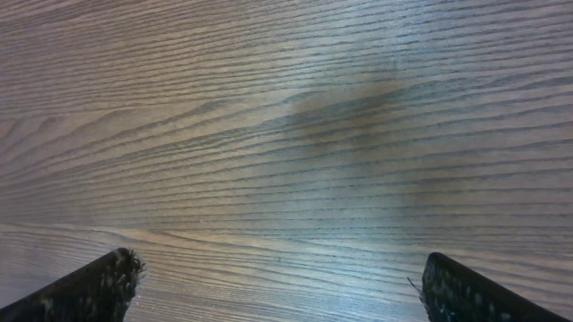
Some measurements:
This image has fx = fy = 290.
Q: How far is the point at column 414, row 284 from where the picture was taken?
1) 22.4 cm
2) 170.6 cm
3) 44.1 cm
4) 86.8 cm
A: 1)
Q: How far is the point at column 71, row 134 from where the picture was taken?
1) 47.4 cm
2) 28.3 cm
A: 2)
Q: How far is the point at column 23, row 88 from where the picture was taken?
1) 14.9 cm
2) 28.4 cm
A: 2)
